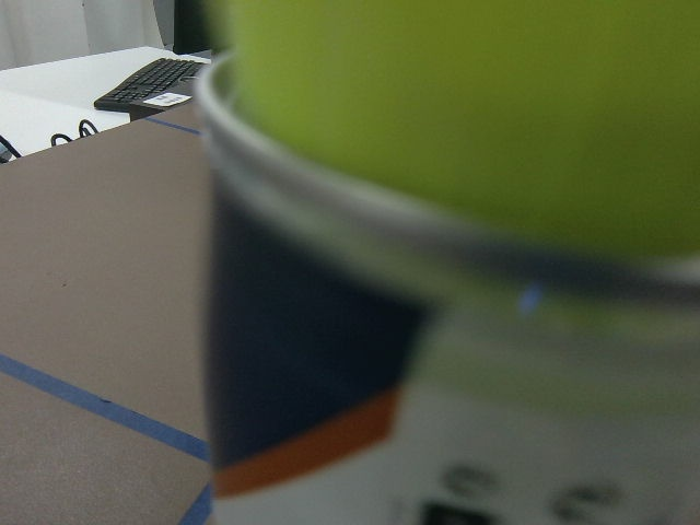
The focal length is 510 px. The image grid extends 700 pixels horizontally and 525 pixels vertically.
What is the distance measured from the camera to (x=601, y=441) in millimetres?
114

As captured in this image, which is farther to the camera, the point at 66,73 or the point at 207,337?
the point at 66,73

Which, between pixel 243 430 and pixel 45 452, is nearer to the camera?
pixel 243 430

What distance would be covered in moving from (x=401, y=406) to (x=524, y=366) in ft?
0.097

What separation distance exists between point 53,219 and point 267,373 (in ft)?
1.257

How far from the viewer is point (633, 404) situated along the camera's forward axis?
4.74 inches

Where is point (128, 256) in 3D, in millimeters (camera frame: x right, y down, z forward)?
(-176, -7, 403)

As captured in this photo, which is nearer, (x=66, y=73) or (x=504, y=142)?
(x=504, y=142)

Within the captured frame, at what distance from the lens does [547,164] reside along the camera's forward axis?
0.616ft

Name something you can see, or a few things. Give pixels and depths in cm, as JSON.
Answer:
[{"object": "blurred tube", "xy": [318, 362], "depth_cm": 13.1}]

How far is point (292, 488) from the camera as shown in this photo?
0.125 m

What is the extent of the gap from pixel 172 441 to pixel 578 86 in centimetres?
24.7

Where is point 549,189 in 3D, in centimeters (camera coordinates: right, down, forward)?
(7.5, -2.8, 19.1)

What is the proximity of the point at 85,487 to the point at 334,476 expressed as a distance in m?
0.178

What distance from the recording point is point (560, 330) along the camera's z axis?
127 mm

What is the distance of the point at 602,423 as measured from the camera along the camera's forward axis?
0.115m

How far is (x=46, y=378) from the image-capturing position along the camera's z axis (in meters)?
0.290

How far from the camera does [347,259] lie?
148 mm
